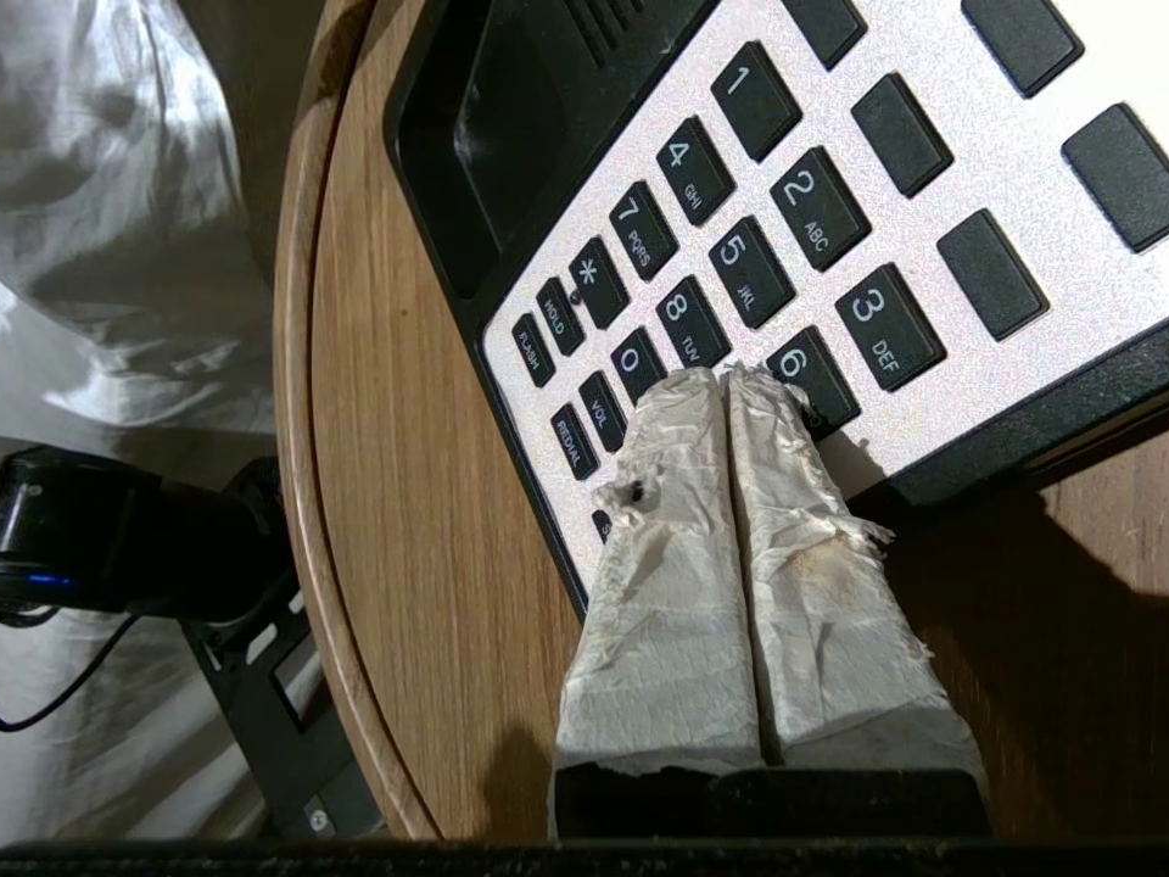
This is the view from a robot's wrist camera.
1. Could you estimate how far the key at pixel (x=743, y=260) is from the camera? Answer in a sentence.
The distance from the camera to the key at pixel (x=743, y=260) is 0.123 meters.
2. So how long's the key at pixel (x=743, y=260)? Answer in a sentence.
A ruler laid along the key at pixel (x=743, y=260) would read about 0.015 meters.
